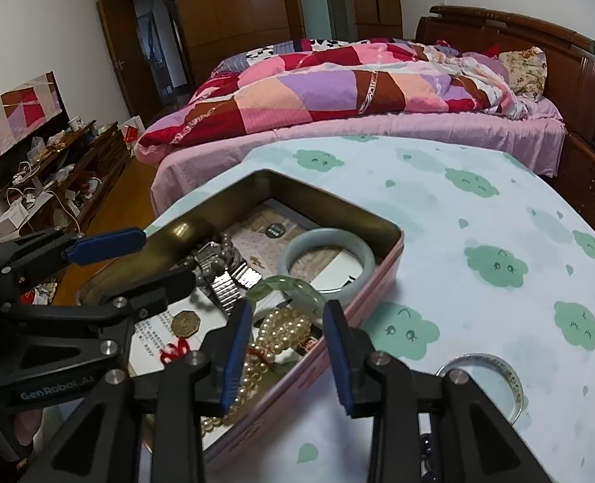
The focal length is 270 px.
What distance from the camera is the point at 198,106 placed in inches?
32.46

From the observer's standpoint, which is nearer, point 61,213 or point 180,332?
point 180,332

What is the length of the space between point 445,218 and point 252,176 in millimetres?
189

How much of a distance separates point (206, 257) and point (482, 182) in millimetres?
309

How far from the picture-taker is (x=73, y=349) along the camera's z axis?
67mm

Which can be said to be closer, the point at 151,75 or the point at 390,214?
the point at 390,214

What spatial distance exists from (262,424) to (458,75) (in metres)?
1.380

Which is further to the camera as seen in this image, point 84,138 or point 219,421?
point 84,138

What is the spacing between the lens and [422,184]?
27.1 cm

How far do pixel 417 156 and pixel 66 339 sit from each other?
0.370m

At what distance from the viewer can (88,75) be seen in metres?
1.662

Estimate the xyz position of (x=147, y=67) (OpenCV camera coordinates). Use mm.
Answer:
(-2139, -2531, 2853)

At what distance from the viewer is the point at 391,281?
18.5 cm

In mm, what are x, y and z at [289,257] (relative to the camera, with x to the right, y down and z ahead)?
(-6, 13, 207)

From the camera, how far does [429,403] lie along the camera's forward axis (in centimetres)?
6.4

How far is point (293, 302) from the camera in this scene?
0.628 ft

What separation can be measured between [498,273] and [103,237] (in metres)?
0.302

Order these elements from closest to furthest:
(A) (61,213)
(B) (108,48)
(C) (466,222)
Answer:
(C) (466,222)
(A) (61,213)
(B) (108,48)

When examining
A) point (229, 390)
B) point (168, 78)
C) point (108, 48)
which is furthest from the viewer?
point (168, 78)

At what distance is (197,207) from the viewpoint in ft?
0.684

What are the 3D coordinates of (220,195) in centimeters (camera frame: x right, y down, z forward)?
(-6.5, -3.9, 22.3)

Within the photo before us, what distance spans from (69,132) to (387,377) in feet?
7.132

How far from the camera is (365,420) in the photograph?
0.422ft
